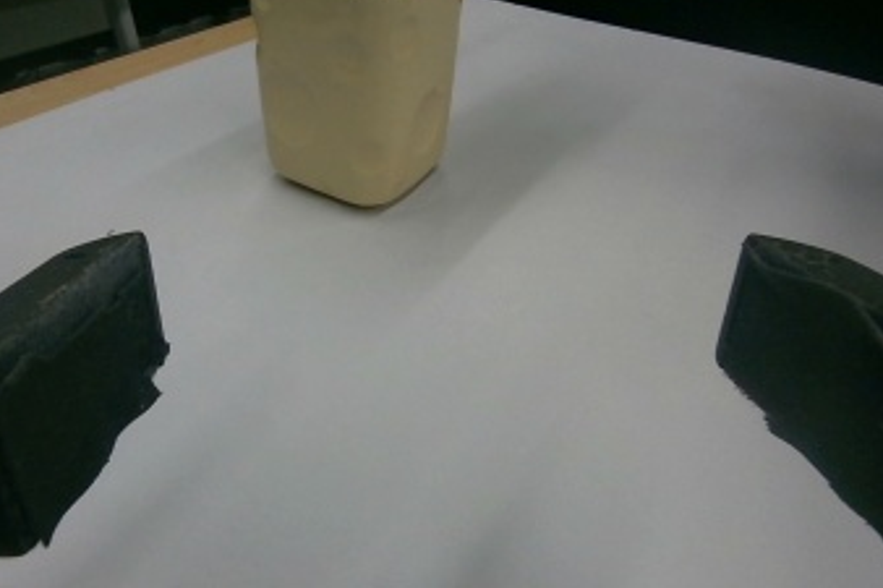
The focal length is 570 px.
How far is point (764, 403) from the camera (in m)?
0.082
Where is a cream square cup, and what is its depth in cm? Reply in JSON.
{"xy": [361, 84], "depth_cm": 25.1}
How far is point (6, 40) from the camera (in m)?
1.467
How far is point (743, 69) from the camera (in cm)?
50.4
